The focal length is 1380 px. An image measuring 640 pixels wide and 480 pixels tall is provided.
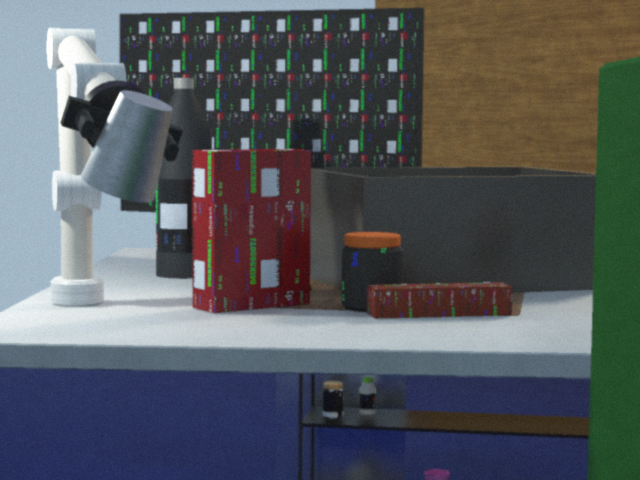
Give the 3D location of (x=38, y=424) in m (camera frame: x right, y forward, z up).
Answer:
(-1.060, 5.204, -0.695)

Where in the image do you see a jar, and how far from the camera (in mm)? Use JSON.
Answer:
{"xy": [368, 265], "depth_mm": 1800}

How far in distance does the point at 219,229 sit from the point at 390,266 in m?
0.228

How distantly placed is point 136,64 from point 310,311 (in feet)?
2.741

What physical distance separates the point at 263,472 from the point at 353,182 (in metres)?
2.731

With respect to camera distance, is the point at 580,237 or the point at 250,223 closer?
the point at 250,223

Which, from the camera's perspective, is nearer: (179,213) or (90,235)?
(90,235)

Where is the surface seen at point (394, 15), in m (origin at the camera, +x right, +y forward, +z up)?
(0.123, 2.284, 0.371)

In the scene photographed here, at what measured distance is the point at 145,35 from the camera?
246.6 cm

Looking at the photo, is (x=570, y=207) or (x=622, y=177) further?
(x=570, y=207)

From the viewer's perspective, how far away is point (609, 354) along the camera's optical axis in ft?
3.061

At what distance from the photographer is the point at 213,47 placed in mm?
2416

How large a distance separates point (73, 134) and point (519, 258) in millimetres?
664

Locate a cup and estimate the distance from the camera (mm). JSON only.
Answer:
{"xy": [130, 148], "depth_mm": 1405}

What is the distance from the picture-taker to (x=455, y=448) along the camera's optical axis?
4.893 meters

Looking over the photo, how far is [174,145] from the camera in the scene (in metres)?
1.462

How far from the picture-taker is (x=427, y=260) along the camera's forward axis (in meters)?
1.968

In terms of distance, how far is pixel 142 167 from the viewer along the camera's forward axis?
1414 mm

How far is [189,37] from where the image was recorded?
2.433m
